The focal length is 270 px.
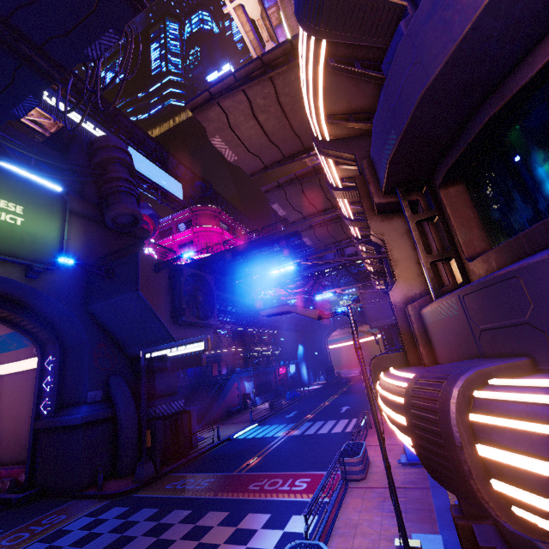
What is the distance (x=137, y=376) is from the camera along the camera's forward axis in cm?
2083

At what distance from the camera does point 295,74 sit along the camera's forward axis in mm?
7746

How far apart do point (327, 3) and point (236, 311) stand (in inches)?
1144

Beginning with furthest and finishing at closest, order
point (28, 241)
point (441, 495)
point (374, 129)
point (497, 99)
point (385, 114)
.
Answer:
point (28, 241) → point (441, 495) → point (374, 129) → point (385, 114) → point (497, 99)

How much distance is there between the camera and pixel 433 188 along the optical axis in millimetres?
3457

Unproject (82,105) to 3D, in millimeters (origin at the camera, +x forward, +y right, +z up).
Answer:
(40375, -28199, 24793)

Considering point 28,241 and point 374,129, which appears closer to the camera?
point 374,129

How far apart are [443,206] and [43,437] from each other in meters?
24.7

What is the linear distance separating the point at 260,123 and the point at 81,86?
45.7m

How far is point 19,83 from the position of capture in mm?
9656

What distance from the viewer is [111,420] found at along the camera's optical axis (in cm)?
1803

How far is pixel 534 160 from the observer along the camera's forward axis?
7.45 ft

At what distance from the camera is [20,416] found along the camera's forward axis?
20.2 m

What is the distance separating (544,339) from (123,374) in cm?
2338

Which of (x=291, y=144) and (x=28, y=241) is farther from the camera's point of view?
(x=28, y=241)

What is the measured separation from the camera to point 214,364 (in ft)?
151

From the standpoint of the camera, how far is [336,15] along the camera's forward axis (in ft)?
10.2

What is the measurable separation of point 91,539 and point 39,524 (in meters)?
4.49

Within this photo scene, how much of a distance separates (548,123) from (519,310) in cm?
155

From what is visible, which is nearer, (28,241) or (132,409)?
(28,241)

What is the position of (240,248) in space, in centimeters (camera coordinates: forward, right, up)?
(3266, -403, 311)

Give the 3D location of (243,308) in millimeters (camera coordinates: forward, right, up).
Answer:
(30859, -3520, -3809)

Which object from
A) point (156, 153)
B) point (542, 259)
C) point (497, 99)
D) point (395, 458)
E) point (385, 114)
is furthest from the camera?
point (156, 153)
